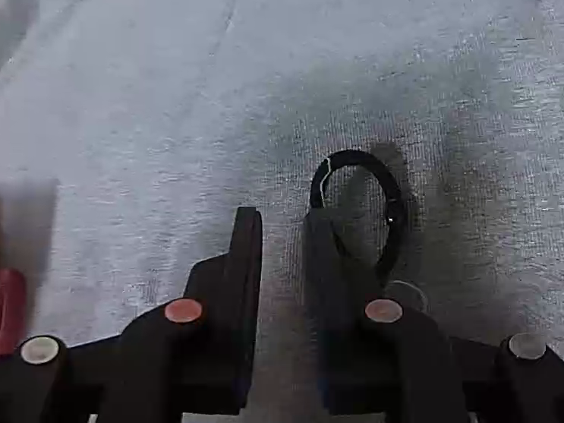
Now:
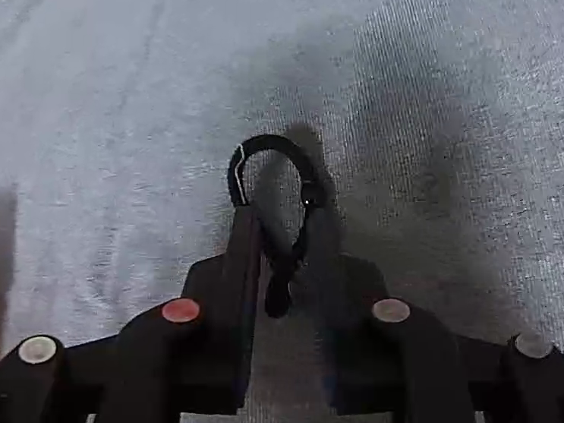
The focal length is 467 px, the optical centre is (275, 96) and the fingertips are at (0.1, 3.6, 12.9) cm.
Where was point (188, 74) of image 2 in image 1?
[261, 84]
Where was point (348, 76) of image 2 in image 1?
[437, 98]
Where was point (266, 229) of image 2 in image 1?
[343, 243]
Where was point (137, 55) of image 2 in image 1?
[201, 61]
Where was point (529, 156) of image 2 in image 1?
out of view
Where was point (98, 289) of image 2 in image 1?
[149, 295]
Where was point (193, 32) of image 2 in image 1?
[265, 42]
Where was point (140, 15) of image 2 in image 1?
[203, 21]
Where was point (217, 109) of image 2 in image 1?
[294, 121]
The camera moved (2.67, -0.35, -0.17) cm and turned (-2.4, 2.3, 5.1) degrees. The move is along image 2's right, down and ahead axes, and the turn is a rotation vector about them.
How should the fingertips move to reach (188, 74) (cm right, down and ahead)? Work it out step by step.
In image 1: (261, 84)
Lens distortion: small
Corrected for the turn = (261, 84) rotated by (2.4, -2.3, -5.1) degrees = (240, 67)
Disparity in x = 240 - 188 = 52 px
Pixels from centre = 240 - 275 = -35 px
Depth = (focal length · move right - pixels from centre · move ahead) / disparity = (467 · 2.67 - (-35) · (-0.17)) / 52 = (1246.89 - 5.95) / 52 = 1240.94 / 52 = 23.9 cm
Right of the camera = (x - centre x) · depth / focal length = (188 - 275) · 23.9 / 467 = -4.5 cm
Down from the camera = (y - centre y) · depth / focal length = (74 - 96) · 23.9 / 467 = -1.1 cm
Offset = (right, down, depth) - fingertips = (-4.5, -1.1, 23.9) - (0.1, 3.6, 12.9) = (-4.6, -4.7, 11.0) cm
Between the fingers? no
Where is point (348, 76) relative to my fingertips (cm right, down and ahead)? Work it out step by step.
In image 1: (437, 98)
Lens distortion: too large to triangulate
Depth by eye ≈ 18.6 cm
Right of the camera = (x - centre x) · depth / focal length = (348 - 275) · 18.6 / 467 = 2.9 cm
Down from the camera = (y - centre y) · depth / focal length = (76 - 96) · 18.6 / 467 = -0.8 cm
Offset = (right, down, depth) - fingertips = (2.9, -0.8, 18.6) - (0.1, 3.6, 12.9) = (2.8, -4.4, 5.7) cm
Between the fingers? no
